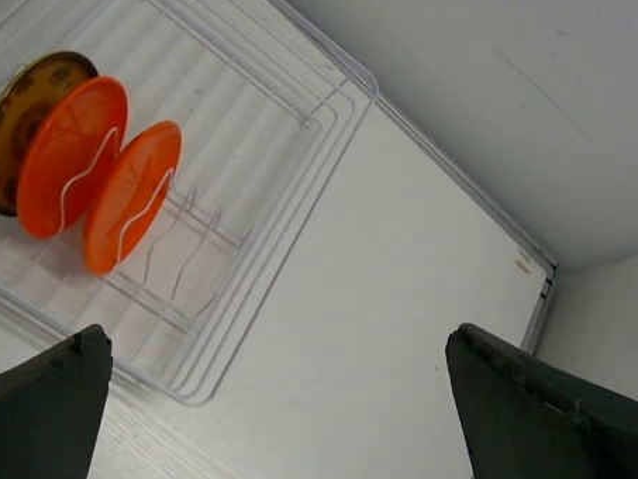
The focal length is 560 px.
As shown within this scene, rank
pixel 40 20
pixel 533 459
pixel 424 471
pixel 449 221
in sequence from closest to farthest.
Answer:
pixel 533 459, pixel 40 20, pixel 424 471, pixel 449 221

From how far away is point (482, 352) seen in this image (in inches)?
4.97

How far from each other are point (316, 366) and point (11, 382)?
20.93 inches

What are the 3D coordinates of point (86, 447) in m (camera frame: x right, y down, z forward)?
(-0.054, 0.048, 0.126)

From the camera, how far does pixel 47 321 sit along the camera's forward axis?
48.7cm

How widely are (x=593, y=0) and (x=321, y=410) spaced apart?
52.5 centimetres

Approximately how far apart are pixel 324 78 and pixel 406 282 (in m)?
0.286

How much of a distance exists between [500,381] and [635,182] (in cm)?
73.8

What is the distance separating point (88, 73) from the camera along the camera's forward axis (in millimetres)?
463

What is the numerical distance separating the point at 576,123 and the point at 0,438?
75.7 centimetres

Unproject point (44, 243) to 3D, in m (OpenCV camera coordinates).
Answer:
(-0.257, 0.003, 0.504)

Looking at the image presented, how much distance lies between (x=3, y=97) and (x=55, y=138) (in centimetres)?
4.5

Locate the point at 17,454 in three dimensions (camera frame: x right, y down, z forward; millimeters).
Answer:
(-52, 37, 92)

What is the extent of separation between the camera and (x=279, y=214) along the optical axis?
64.3cm

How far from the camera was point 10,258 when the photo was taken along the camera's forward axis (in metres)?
0.485

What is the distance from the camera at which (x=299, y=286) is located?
0.631 m

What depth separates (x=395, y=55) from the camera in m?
0.761

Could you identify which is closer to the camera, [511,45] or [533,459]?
[533,459]

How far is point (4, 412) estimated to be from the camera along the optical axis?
89 mm

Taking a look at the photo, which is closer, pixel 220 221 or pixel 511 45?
pixel 220 221

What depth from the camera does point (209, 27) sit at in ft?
2.181

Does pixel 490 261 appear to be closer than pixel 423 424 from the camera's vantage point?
No

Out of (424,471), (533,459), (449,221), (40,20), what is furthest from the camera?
(449,221)
